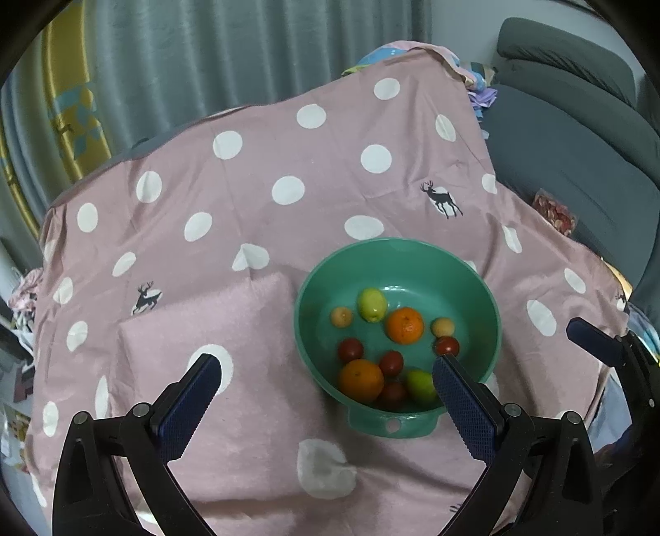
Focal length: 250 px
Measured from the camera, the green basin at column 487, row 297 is 0.23 metres away.
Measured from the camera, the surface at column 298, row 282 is 0.34 metres away.
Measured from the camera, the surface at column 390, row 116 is 0.47 metres away.
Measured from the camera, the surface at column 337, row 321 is 0.29 metres away.
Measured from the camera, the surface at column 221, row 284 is 0.34 metres away.
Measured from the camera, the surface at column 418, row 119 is 0.45 metres away.
